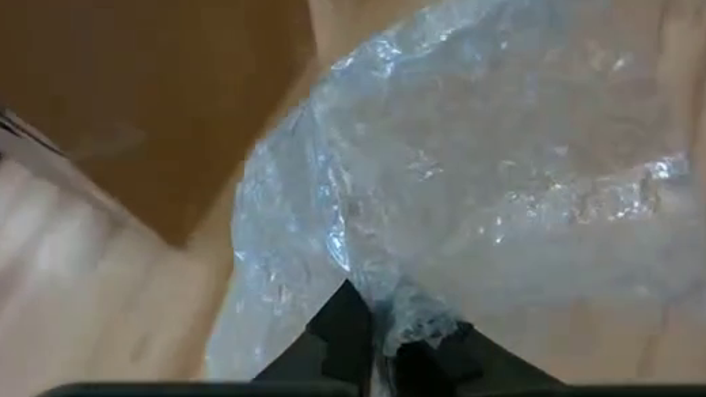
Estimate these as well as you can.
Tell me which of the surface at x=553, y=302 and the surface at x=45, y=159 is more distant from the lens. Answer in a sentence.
Between the surface at x=553, y=302 and the surface at x=45, y=159, the greater distance from the camera belongs to the surface at x=553, y=302.

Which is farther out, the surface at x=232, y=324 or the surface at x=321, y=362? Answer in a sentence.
Given the surface at x=232, y=324 and the surface at x=321, y=362, the farther one from the lens is the surface at x=232, y=324.

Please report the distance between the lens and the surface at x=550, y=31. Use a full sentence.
The distance from the camera to the surface at x=550, y=31 comes out to 47.3 centimetres.

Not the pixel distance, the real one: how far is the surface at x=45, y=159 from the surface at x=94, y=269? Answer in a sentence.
The surface at x=45, y=159 and the surface at x=94, y=269 sit about 14.0 centimetres from each other.

